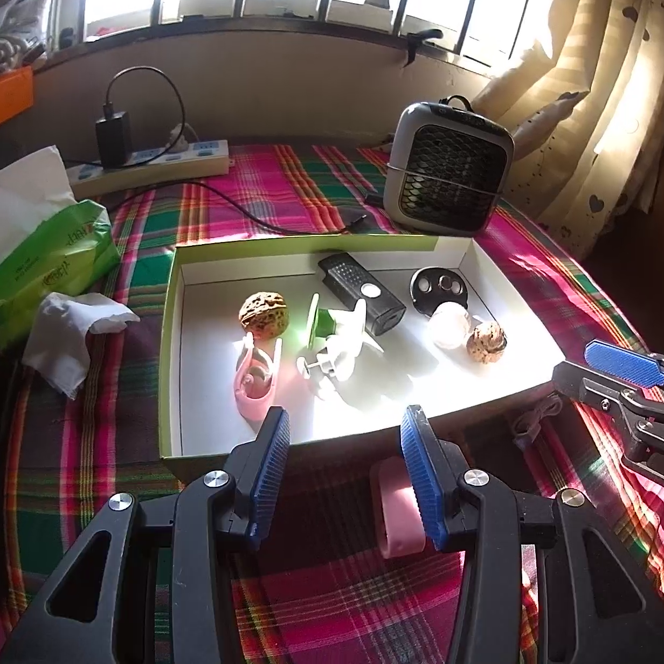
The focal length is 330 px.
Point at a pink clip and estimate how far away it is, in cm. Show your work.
Pixel: (256, 378)
Endpoints: (235, 373), (276, 381)
Apparent size = √((276 − 235)² + (381 − 373)²) = 42 px
Actual size ≈ 2.1 cm
Distance = focal length × actual size ÷ apparent size = 330 × 2.1 ÷ 42 = 16.5 cm
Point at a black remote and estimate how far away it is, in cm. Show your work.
Pixel: (348, 281)
Endpoints: (326, 257), (394, 325)
Apparent size = √((394 − 326)² + (325 − 257)²) = 96 px
Actual size ≈ 6.7 cm
Distance = focal length × actual size ÷ apparent size = 330 × 6.7 ÷ 96 = 23.0 cm
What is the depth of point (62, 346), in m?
0.151
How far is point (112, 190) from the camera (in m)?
0.307
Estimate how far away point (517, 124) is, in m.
0.472
